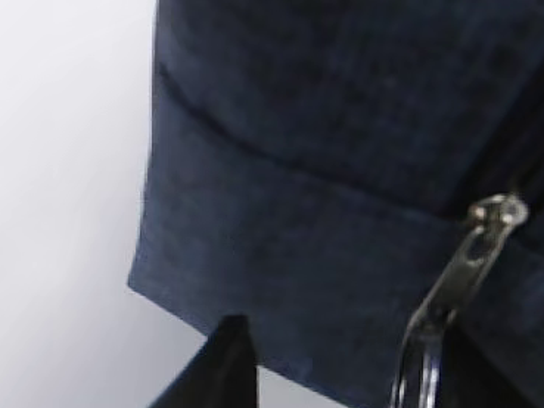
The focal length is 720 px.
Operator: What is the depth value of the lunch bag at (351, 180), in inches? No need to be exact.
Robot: Roughly 4in.
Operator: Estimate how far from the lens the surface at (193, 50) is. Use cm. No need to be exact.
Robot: The camera is 9cm from the surface at (193, 50).
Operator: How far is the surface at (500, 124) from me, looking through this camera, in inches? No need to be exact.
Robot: Close to 3in.
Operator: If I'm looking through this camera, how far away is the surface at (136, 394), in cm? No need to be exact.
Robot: Estimated at 18cm.
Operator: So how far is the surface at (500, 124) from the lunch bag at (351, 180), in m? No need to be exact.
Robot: They're about 0.02m apart.
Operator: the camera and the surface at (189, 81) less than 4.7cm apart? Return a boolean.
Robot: False
